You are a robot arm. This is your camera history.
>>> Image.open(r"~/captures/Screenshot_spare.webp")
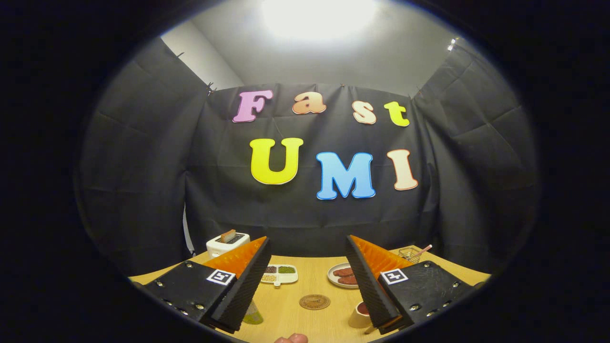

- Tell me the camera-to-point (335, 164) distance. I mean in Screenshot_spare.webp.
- 85.1 cm
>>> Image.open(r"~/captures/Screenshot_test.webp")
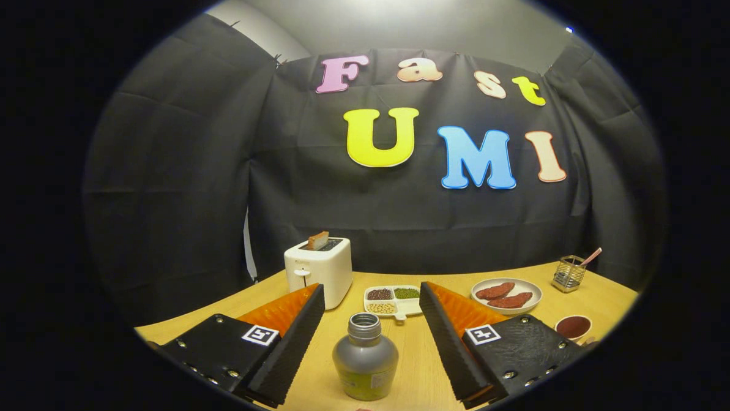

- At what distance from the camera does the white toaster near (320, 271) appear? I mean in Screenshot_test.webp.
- 36.7 cm
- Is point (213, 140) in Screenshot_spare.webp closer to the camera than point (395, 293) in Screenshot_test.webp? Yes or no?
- no
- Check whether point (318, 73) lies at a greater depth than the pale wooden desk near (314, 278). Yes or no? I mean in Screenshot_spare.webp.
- yes
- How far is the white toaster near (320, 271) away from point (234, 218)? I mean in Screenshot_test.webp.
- 61.5 cm
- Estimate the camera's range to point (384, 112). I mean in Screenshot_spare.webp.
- 95.1 cm
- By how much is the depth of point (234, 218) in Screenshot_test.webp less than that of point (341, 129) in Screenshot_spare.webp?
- 16.1 cm
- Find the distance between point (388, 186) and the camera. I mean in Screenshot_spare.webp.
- 82.4 cm
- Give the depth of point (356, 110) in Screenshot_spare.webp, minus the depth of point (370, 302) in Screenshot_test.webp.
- 52.0 cm
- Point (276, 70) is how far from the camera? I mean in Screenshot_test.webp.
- 86.0 cm
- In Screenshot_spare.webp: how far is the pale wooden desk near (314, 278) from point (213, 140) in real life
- 102.1 cm
